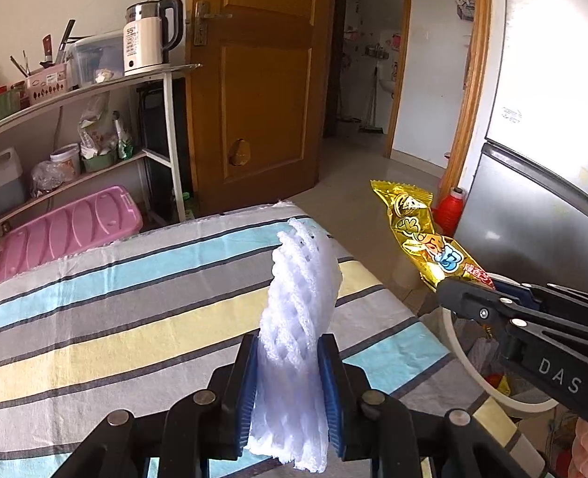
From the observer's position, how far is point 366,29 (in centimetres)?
271.3

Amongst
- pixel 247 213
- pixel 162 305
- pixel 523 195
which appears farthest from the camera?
pixel 523 195

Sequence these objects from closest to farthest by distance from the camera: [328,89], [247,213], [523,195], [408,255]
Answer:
[408,255]
[247,213]
[523,195]
[328,89]

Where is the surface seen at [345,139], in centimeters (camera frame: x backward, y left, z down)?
(-285.5, -53.1, -104.6)

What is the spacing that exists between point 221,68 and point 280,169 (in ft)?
2.016

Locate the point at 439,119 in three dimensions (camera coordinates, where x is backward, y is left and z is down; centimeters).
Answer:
(-199.1, -117.7, -99.7)

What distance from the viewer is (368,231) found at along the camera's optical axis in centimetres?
135.1

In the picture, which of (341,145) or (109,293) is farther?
(341,145)

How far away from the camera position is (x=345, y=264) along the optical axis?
12.24 inches

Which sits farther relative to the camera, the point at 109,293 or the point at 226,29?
the point at 226,29

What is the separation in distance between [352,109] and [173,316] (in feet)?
11.174

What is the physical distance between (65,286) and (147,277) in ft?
0.356

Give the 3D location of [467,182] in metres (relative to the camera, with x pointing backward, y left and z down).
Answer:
(-1.041, -0.729, -0.256)

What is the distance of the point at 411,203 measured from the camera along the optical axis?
16.1cm

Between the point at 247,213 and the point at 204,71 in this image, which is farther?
the point at 204,71

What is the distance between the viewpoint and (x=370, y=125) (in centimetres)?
333.4

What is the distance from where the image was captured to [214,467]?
13.3cm

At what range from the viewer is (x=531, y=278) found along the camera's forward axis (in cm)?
53.7

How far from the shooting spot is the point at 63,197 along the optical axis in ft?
2.763

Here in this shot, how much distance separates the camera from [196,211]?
109.8 cm

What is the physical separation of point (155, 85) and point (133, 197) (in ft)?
1.696

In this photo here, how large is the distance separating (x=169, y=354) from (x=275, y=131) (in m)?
1.238

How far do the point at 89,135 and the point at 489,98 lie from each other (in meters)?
1.495
